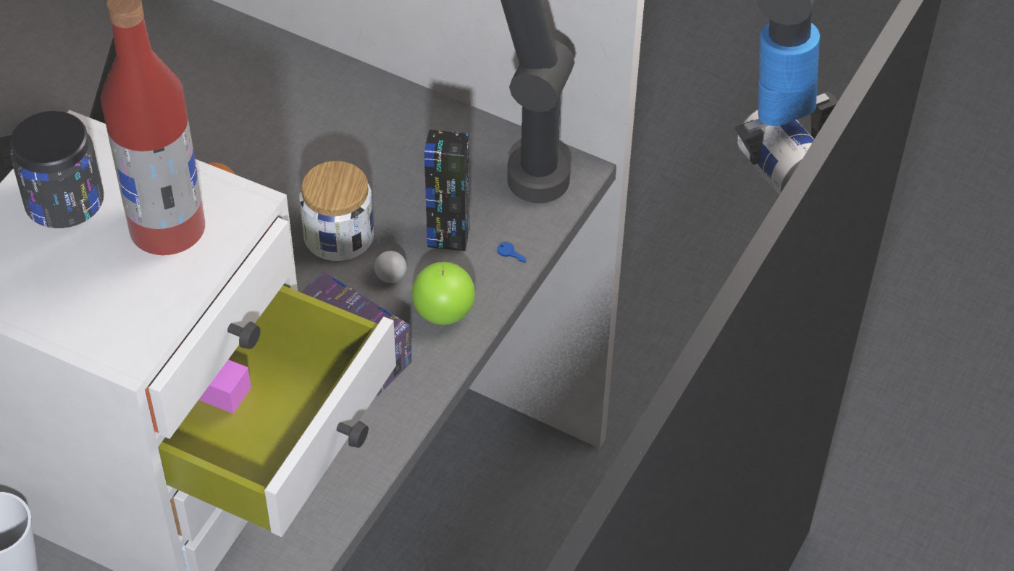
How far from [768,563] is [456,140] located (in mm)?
769

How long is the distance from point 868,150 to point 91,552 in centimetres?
95.1

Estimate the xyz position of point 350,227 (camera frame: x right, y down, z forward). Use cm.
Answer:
(-19.1, -7.1, 236.3)

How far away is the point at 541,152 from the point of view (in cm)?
242.3

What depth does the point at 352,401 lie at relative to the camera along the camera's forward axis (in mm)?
1967

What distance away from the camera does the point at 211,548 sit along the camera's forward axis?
208.1 cm

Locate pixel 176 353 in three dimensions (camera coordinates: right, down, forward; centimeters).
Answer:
(-31.7, 6.5, 184.5)

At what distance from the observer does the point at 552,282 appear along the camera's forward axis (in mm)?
2776

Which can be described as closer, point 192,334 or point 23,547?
point 192,334

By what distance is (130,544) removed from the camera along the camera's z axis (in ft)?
6.745

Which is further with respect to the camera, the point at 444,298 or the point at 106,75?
the point at 106,75

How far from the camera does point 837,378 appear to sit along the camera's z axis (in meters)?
2.535

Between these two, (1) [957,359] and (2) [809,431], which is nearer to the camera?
(2) [809,431]

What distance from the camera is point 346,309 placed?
2269 mm

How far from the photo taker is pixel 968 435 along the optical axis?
304.5cm

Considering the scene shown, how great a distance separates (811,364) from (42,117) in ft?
3.081

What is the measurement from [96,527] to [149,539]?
76mm

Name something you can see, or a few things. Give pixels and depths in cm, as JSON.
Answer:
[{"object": "ball", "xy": [390, 267], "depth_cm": 236.1}, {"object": "box", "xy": [447, 189], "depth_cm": 233.8}]
